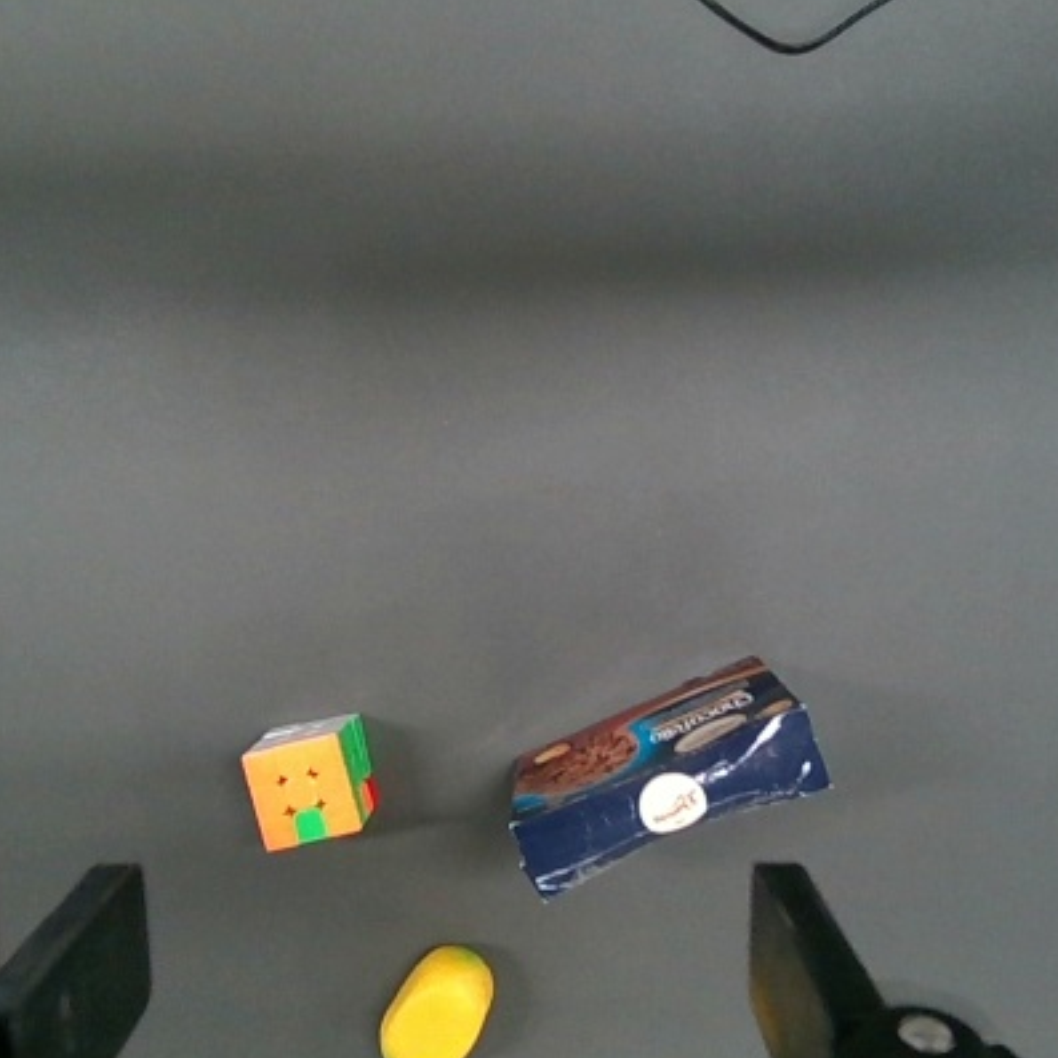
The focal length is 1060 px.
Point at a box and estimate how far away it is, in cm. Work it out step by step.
Pixel: (723, 742)
Opposite edges: (512, 830), (809, 714)
Span in the image = √((809 − 512)² + (830 − 714)²) = 319 px
Real span ≈ 15.7 cm
Distance = focal length × real span / span in the image = 1060 × 15.7 / 319 = 52.2 cm
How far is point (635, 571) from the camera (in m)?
0.625
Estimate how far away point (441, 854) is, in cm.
63.5
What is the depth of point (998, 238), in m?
0.610
